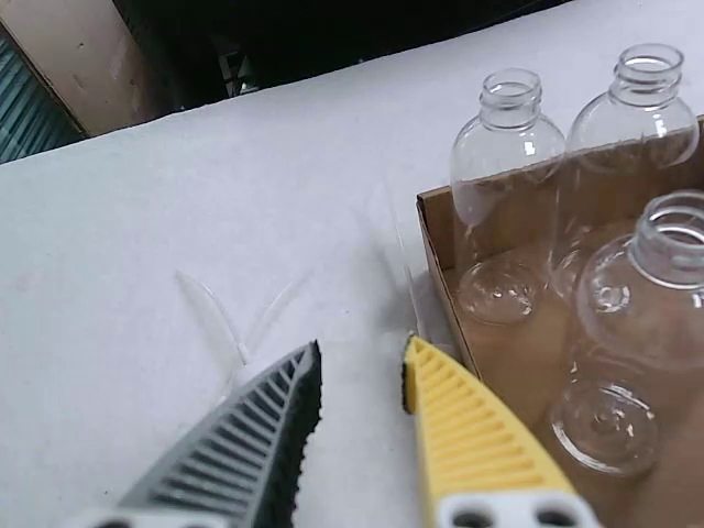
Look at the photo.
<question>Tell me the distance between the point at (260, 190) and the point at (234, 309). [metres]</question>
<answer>0.099m.</answer>
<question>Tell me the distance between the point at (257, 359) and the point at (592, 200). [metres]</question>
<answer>0.169m.</answer>
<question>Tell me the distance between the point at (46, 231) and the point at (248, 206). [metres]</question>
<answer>0.154m.</answer>
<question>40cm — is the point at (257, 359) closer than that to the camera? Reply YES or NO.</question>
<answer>YES.</answer>
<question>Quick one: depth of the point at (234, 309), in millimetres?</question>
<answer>274mm.</answer>
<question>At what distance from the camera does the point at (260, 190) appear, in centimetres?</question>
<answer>33.8cm.</answer>
